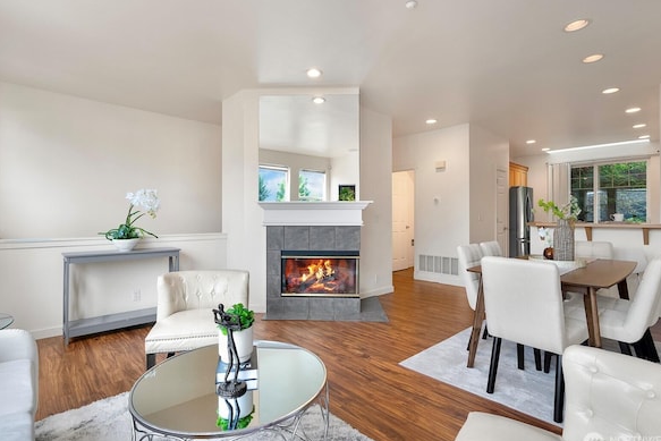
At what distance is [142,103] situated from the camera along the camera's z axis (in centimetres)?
419

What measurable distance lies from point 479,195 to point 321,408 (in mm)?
4841

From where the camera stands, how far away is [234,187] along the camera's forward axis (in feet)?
13.1

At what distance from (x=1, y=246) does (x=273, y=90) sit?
10.3 ft

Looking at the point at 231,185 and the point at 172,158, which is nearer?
the point at 231,185

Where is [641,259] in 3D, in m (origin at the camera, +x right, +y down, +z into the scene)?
(3.65, 0.45, 3.77)

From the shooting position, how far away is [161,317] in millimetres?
2272

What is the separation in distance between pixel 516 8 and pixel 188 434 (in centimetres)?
321

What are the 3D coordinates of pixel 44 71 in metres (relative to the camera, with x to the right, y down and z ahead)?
(-3.03, -1.58, 3.24)

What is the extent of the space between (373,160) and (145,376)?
3.86 meters

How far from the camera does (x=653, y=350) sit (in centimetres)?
245

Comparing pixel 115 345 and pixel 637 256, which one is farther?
pixel 637 256

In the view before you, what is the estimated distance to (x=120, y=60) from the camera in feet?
9.96

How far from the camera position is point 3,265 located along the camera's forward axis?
2.87m

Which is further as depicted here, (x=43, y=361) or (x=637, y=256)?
(x=637, y=256)

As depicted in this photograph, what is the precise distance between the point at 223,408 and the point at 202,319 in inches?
39.6

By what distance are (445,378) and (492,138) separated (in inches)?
198

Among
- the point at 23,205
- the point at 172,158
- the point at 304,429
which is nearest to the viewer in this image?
the point at 304,429

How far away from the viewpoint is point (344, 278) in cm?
384

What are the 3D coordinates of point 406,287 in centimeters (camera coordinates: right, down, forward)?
(127, 112, 530)

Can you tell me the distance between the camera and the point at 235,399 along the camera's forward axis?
4.43 ft

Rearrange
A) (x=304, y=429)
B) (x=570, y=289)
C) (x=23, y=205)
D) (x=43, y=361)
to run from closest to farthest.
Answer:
(x=304, y=429) → (x=570, y=289) → (x=43, y=361) → (x=23, y=205)

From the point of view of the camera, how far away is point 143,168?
14.6ft
